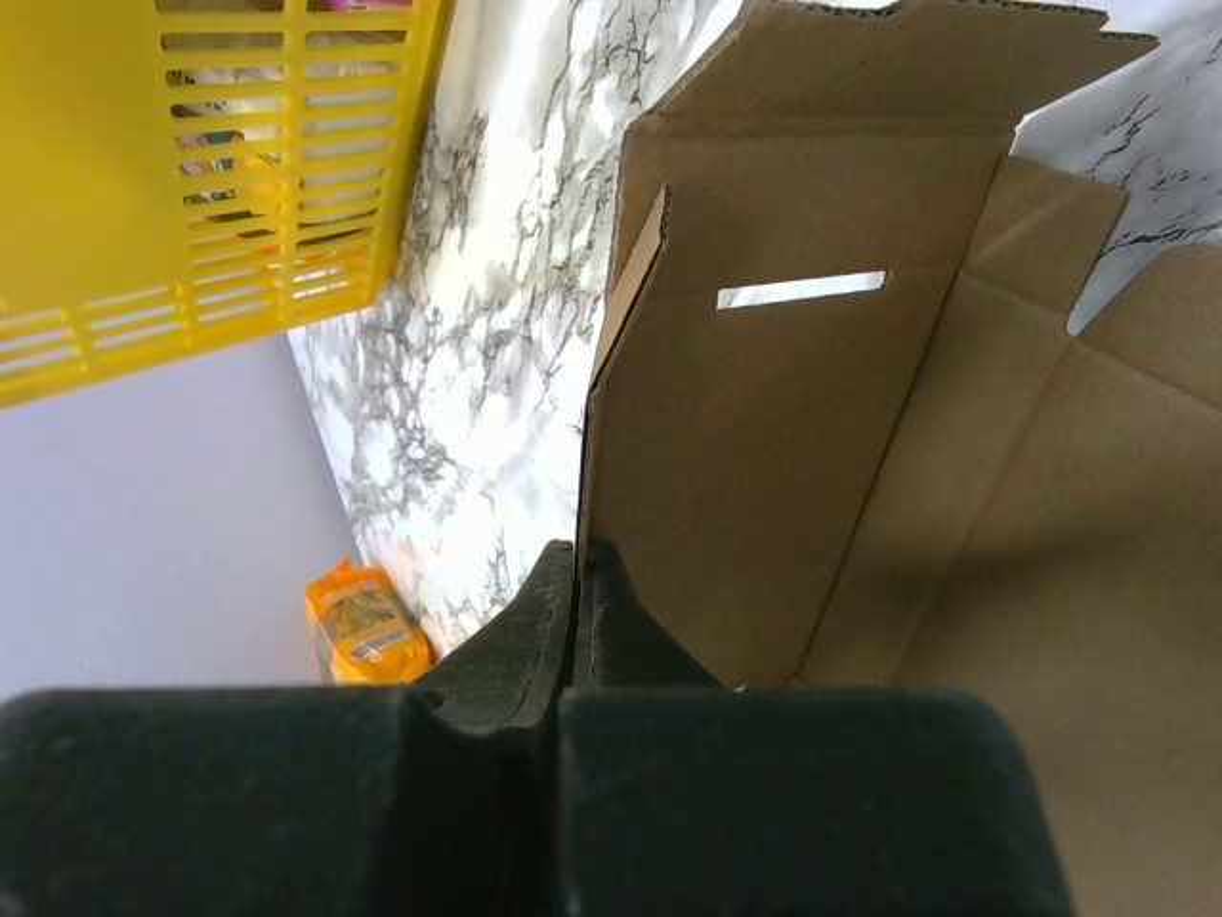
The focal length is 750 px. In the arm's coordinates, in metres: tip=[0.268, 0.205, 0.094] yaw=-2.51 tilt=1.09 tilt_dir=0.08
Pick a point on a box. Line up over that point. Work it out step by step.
Box: pixel (892, 482)
Where the gripper would land: (694, 527)
Gap right in the image ≈ 0.010 m
Gap up in the image ≈ 0.002 m
Image right, in the arm's axes = (cos(yaw), sin(yaw)) = (cos(-2.51), sin(-2.51)) = (-0.807, -0.590)
Image up, in the arm's axes = (-sin(yaw), cos(yaw)) = (0.590, -0.807)
Move = gap right * image right + gap up * image up = 0.010 * (-0.807, -0.590) + 0.002 * (0.590, -0.807) = (-0.007, -0.008) m
Goal = tip + move = (0.268, 0.205) + (-0.007, -0.008) = (0.261, 0.197) m
Distance to move = sqrt((-0.007)^2 + (-0.008)^2) = 0.011 m
Already lined up (within 0.02 m)? 0.011 < 0.02, so yes
